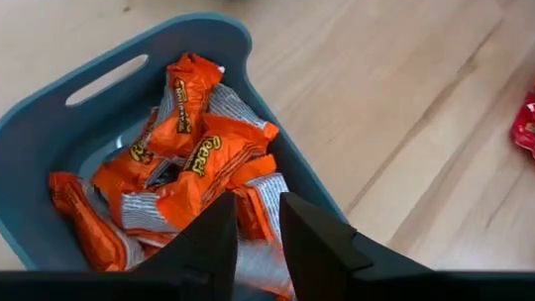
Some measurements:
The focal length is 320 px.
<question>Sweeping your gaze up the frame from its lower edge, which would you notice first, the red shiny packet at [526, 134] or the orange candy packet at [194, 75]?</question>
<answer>the red shiny packet</answer>
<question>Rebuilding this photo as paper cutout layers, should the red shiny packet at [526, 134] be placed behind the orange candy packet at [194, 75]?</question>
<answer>yes</answer>
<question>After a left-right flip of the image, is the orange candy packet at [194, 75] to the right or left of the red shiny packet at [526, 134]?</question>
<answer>right</answer>
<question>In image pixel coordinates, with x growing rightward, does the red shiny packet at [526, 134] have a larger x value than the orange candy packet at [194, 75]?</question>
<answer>yes</answer>
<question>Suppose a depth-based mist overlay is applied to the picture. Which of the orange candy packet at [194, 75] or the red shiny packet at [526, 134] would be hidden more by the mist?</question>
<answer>the red shiny packet</answer>
